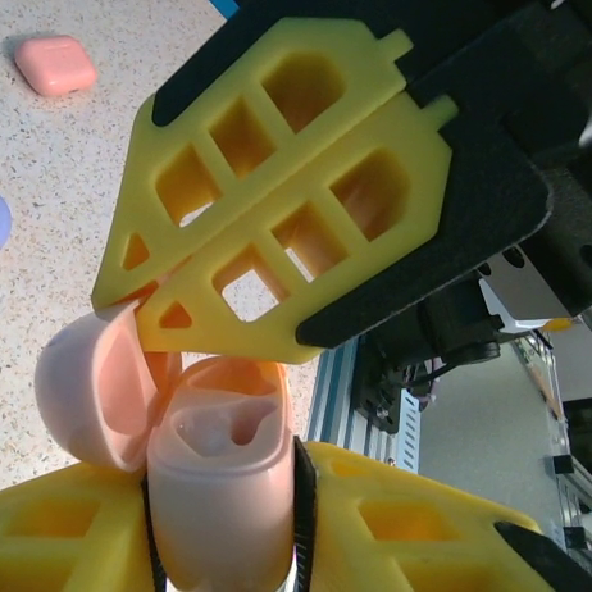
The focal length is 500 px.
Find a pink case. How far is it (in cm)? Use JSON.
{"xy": [55, 65], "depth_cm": 36.9}
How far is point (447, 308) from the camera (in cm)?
46.8
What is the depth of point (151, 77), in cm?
46.9
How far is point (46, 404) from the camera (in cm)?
7.2
